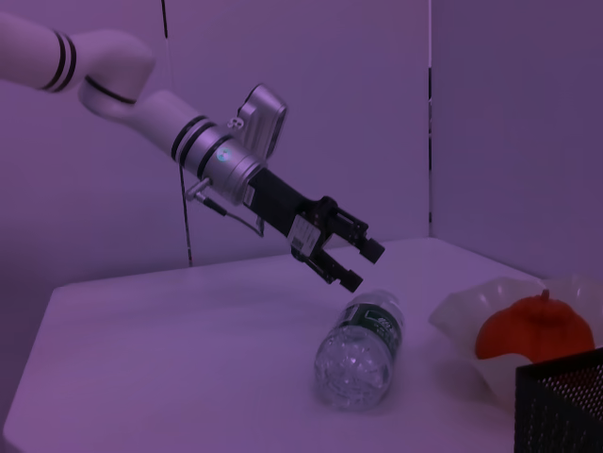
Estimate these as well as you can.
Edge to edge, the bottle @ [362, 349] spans 6 cm.
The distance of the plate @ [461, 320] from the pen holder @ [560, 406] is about 25 cm.
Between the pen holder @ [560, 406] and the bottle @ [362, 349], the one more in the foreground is the pen holder.
